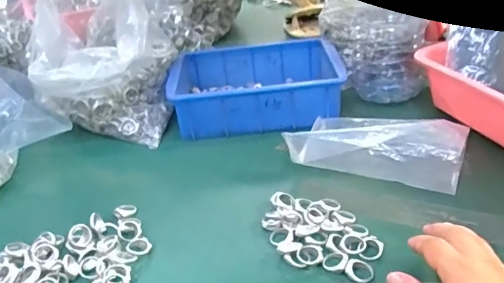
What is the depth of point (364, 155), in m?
0.53
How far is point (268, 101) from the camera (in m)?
0.68
